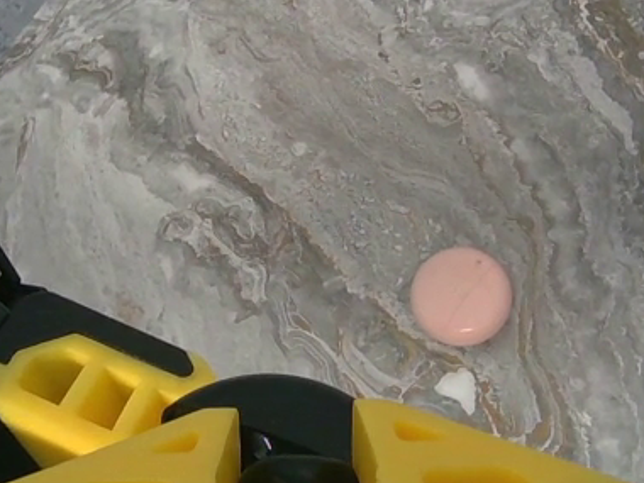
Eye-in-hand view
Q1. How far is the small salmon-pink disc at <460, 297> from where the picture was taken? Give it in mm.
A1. 329 millimetres, roughly.

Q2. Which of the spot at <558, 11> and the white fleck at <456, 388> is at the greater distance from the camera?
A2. Farther: the spot at <558, 11>

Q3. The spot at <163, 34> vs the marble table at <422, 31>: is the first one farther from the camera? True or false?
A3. true

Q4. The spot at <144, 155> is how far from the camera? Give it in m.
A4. 0.480 metres from the camera.

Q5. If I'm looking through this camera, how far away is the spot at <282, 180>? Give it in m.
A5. 0.422 metres, roughly.

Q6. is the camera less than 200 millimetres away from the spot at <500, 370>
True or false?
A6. false

